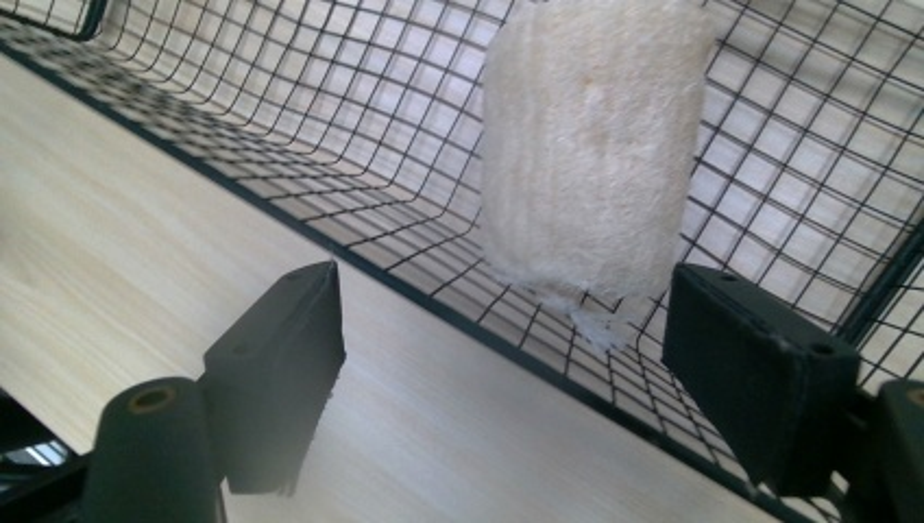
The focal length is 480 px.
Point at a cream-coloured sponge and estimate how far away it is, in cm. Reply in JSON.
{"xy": [596, 66], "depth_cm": 11.8}
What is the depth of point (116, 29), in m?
0.24
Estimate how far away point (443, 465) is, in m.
0.21
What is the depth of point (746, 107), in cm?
16.6
